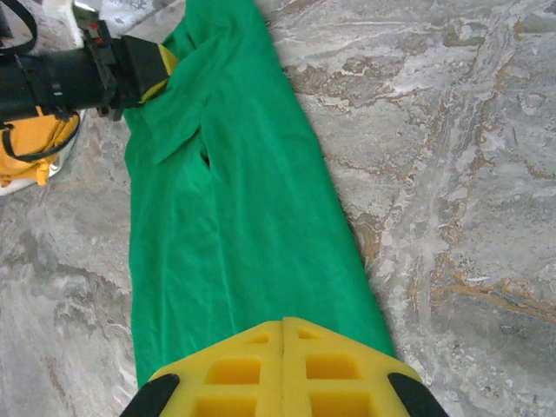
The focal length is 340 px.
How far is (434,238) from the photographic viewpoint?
0.20m

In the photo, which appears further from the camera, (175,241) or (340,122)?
(175,241)

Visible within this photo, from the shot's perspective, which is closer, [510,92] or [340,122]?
[510,92]

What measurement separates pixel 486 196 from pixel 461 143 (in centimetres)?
3.7

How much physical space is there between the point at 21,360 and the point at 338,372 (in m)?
0.54

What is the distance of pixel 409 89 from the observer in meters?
0.23

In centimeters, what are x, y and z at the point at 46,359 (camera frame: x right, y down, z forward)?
(-28.3, 18.3, 40.9)

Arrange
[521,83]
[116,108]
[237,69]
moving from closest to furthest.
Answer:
[521,83] < [237,69] < [116,108]

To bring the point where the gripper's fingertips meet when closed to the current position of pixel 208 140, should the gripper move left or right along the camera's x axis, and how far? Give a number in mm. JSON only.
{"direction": "left", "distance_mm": 66}

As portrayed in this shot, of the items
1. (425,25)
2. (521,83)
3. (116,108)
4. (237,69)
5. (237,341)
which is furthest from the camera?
(116,108)

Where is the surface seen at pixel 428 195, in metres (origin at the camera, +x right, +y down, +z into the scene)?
(0.092, -0.008, 0.208)

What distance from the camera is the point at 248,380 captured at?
2.88 inches

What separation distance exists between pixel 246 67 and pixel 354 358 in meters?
0.29

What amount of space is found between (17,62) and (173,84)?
0.440 ft

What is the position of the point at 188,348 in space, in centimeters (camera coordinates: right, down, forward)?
(-7.5, 11.6, 27.9)

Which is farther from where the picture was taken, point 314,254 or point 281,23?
point 281,23

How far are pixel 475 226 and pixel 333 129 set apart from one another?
0.12 meters

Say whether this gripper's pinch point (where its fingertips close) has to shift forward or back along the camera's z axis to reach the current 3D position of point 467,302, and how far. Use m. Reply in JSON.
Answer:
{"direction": "forward", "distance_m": 0.088}

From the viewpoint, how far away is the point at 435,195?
0.675ft

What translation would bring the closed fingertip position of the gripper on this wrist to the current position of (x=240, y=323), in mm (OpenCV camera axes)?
(-30, 50, 159)

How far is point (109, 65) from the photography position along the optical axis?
32.2 centimetres

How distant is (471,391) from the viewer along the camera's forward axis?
0.17 m

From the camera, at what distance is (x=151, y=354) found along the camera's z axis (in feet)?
0.98

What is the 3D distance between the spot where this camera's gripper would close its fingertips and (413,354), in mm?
130

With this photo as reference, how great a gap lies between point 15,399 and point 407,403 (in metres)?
0.55

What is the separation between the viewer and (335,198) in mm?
242

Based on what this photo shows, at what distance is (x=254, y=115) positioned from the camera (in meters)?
0.29
